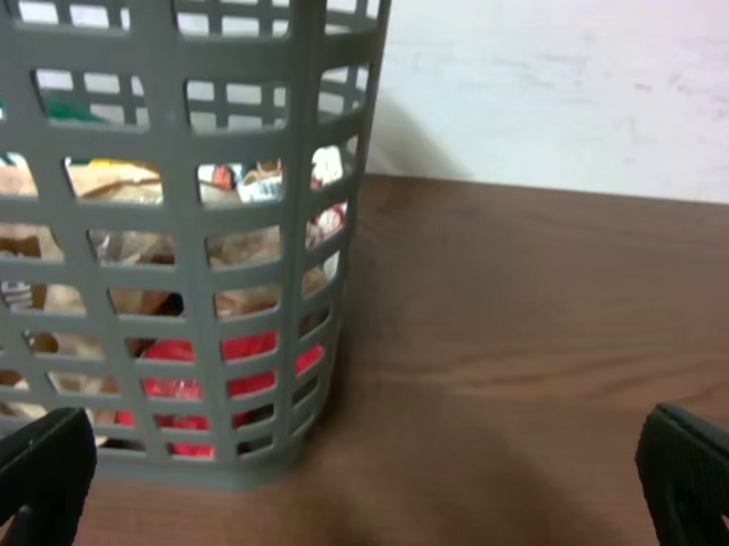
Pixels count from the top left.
Query: In the actual world, the surface at [728, 152] is how far from the surface at [673, 163]? Reply in plain English.
Result: Straight-line distance, the surface at [728, 152] to the surface at [673, 163]: 6.0 cm.
Query: The surface at [284, 322] closer than the surface at [81, 442]? (Y/N)
Result: N
Query: distance camera the surface at [675, 363]
Use a full sentence.
Result: The surface at [675, 363] appears at a camera distance of 36.8 cm.
Query: How far is the surface at [482, 481] from me, looking through this camera? Use a full sentence.
Result: The image puts the surface at [482, 481] at a depth of 27.8 cm.
Query: Where along the depth axis is the surface at [673, 163], counting from the camera? Use a full sentence.
Result: The range from the camera to the surface at [673, 163] is 59.1 cm.
Query: Tell me how far into the scene the surface at [637, 147] sits, measured from the camera. Use a full sentence.
Result: Seen from the camera, the surface at [637, 147] lies at a depth of 58.3 cm.
Query: How far is the surface at [482, 481] to the surface at [637, 147]? Use a full sentence.
Result: The actual distance between the surface at [482, 481] and the surface at [637, 147] is close to 48.4 cm.
